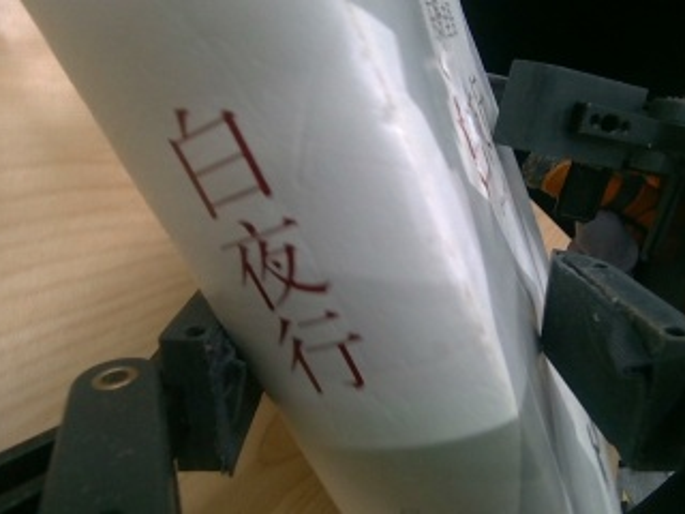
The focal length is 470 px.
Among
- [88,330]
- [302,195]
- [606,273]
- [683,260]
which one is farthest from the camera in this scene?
[683,260]

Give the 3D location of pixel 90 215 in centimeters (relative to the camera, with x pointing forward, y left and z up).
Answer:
(17.3, 9.2, 1.5)

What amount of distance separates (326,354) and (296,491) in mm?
102

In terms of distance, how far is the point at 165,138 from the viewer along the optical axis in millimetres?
63

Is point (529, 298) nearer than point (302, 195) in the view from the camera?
No

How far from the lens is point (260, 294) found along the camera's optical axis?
0.227 feet

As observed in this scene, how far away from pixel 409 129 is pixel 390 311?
2.5 cm

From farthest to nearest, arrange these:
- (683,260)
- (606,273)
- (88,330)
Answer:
(683,260) → (88,330) → (606,273)

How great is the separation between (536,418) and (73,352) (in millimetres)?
130

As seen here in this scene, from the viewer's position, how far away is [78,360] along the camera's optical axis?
5.52 inches

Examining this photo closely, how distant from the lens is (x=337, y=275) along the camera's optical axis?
0.212 ft

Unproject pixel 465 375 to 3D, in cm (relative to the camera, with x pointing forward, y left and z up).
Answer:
(6.7, -1.8, -1.7)

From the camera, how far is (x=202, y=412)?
0.236 ft

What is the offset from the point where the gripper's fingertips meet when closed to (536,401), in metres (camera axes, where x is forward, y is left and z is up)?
(-0.034, -0.020, -0.017)

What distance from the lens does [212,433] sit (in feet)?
0.238

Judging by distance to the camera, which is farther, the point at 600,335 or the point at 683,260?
the point at 683,260

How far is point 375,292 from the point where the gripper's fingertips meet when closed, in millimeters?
49

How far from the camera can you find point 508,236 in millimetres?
94

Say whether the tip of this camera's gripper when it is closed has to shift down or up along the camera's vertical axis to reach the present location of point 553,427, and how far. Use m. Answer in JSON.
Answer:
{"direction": "down", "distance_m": 0.024}

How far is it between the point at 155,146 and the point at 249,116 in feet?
0.048

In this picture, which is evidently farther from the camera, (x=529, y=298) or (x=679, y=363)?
(x=529, y=298)

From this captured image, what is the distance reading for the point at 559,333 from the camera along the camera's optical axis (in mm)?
91

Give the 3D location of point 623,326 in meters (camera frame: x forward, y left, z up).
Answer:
(0.074, -0.046, -0.011)

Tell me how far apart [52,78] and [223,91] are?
7.63 inches

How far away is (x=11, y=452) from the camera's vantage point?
6.4cm

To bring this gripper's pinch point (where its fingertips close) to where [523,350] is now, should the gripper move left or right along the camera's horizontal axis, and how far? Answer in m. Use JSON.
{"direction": "right", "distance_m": 0.018}
